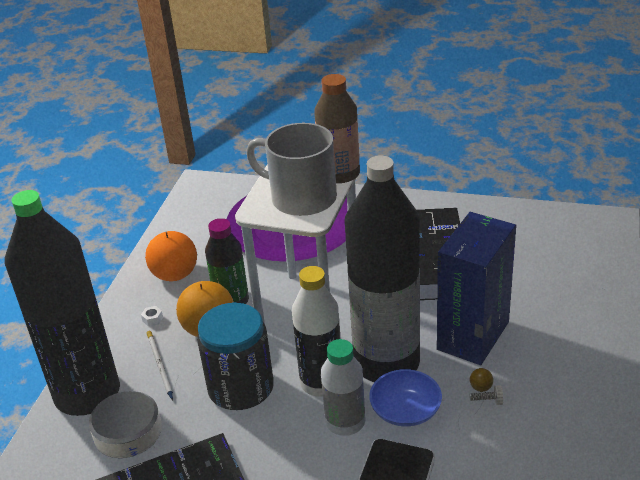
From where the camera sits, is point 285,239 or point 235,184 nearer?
point 285,239

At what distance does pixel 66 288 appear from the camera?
3.547ft

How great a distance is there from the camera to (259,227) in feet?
3.777

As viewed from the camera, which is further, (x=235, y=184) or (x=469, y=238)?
(x=235, y=184)

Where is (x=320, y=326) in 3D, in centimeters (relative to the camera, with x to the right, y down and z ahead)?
(0.1, 10.4, 112.3)

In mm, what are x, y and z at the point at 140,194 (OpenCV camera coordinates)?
(-538, -136, 2807)

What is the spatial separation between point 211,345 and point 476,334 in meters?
0.336

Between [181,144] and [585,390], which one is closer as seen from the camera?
[585,390]

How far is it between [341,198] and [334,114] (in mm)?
107

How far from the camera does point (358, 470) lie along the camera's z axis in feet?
3.610

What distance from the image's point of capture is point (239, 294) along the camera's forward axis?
1327mm

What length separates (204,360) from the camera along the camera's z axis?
3.769ft

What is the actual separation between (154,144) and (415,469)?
2128mm

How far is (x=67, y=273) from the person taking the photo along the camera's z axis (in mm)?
1073

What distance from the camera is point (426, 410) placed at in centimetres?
116.0

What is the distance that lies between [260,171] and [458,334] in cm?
33.0

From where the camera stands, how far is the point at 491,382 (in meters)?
1.171
